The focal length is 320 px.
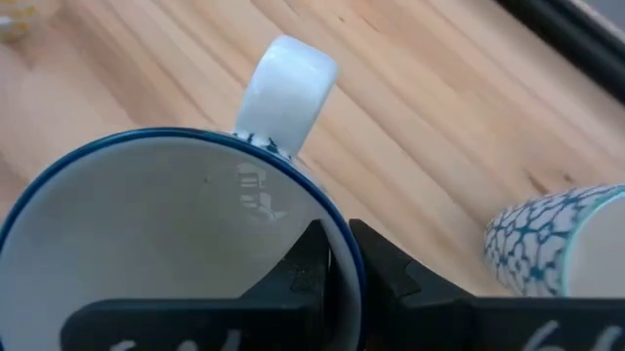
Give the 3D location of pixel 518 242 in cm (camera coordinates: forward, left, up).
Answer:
(17.2, -11.4, -3.5)

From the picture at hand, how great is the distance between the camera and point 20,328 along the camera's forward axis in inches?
3.46

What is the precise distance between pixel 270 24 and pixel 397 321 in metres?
0.27

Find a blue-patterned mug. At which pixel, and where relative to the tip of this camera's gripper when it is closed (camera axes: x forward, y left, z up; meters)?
[557, 244], offset (0.030, -0.099, -0.011)

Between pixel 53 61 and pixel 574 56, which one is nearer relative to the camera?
pixel 574 56

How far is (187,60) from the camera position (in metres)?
0.28

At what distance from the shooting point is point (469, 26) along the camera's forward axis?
255mm

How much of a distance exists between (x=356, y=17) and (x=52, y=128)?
0.962ft

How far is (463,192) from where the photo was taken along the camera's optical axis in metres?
0.24

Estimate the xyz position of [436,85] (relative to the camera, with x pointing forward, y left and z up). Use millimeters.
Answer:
(254, -101, 74)

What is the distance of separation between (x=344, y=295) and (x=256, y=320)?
0.05m

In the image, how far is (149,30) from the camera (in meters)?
0.29

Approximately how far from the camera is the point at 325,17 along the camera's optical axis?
0.27 metres

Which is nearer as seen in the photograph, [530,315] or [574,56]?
[530,315]

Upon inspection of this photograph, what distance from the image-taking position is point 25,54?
0.30 meters

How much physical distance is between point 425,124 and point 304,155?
100 millimetres

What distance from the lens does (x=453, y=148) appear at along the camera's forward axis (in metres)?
0.25

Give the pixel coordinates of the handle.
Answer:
(288, 83)

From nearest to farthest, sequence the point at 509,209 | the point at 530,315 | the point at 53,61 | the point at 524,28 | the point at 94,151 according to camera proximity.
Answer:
the point at 530,315, the point at 94,151, the point at 509,209, the point at 524,28, the point at 53,61
